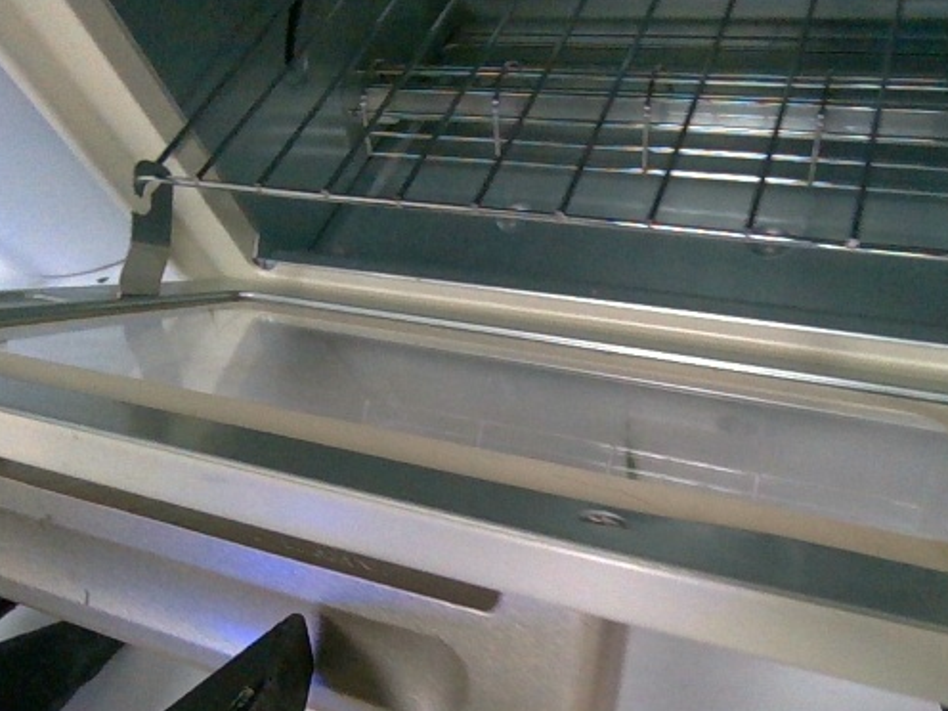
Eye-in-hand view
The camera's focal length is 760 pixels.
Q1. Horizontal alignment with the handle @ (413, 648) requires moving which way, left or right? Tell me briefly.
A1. Relative to the end effector, the handle @ (413, 648) falls on the left.

